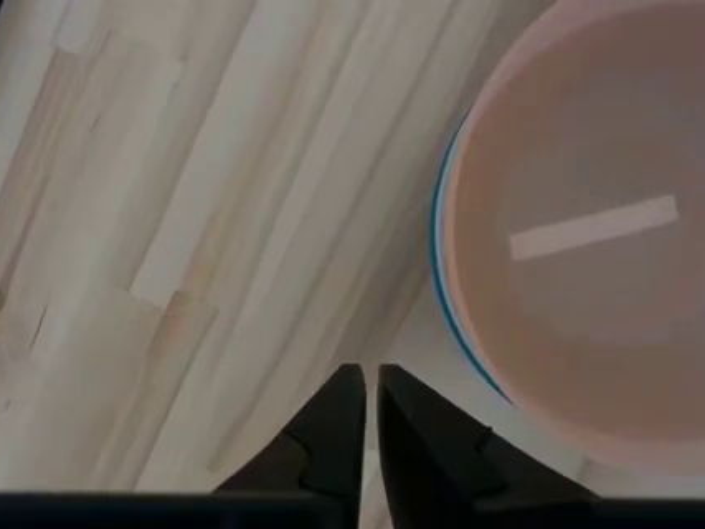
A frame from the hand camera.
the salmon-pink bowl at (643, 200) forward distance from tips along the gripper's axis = 6 in
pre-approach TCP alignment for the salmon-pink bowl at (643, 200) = right 5 in / up 1 in
